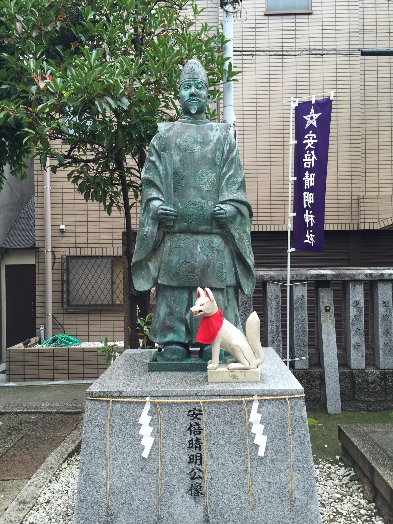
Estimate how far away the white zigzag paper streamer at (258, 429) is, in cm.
281.1
